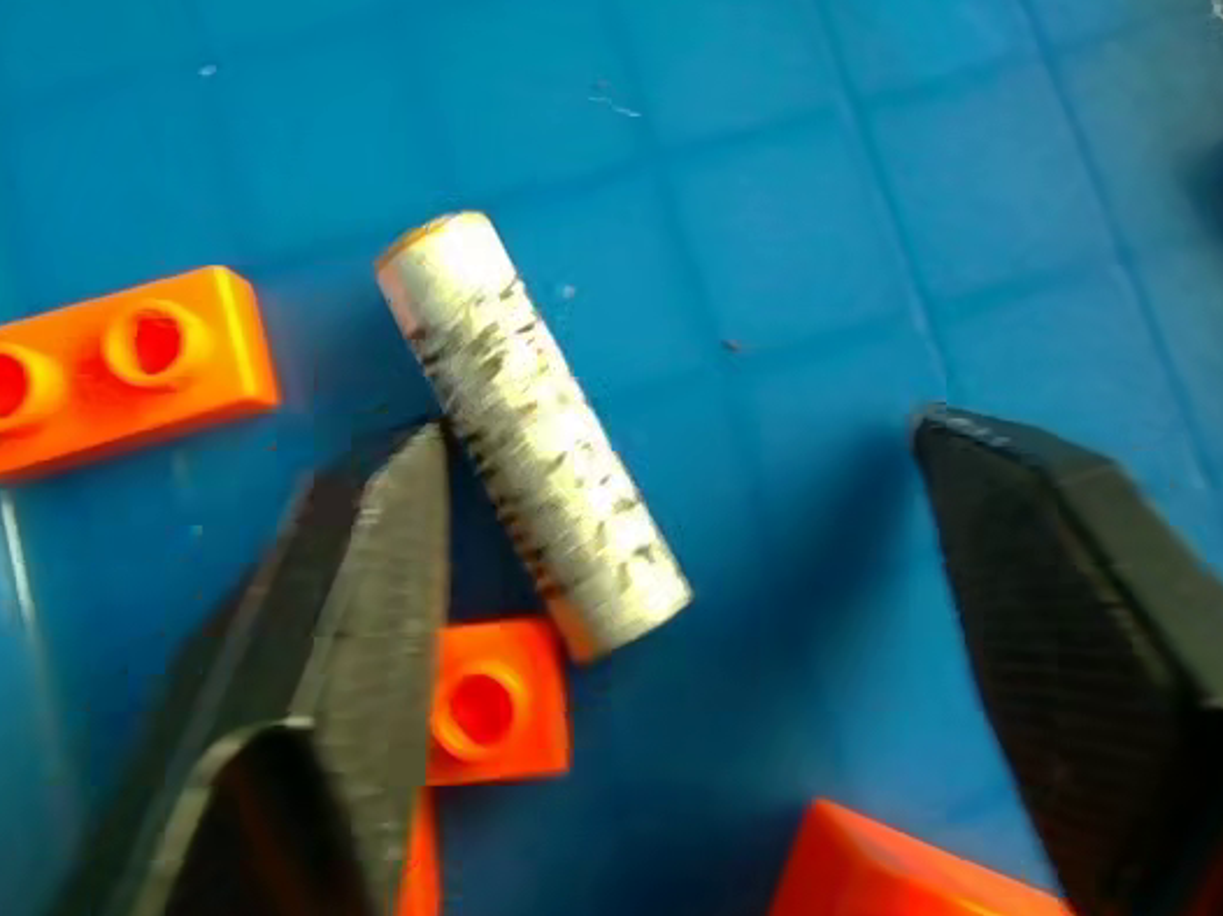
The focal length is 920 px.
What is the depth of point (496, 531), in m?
0.104
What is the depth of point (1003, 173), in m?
0.112
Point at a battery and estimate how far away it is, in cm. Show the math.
Pixel: (531, 433)
Edge pixels: (423, 225), (638, 635)
Size in the image = sqrt((638 - 423)^2 + (635 - 225)^2) = 463 px
Physical size ≈ 4.7 cm
Depth = focal length * physical size / size in the image = 920 * 4.7 / 463 = 9.3 cm
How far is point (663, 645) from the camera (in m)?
0.102
